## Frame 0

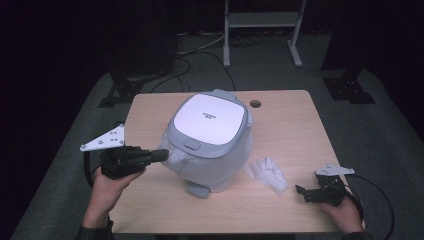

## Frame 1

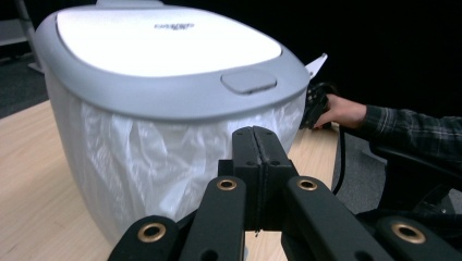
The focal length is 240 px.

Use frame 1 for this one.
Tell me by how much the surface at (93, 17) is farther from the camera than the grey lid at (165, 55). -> 3.3 centimeters
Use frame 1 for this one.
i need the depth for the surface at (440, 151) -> 46.0 centimeters
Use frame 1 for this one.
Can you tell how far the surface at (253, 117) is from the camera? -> 14.5 centimeters
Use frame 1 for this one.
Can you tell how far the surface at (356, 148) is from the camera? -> 167.0 centimeters
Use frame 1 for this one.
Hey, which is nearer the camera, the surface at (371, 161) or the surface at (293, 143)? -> the surface at (293, 143)
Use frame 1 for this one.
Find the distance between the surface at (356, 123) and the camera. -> 51.2 centimeters
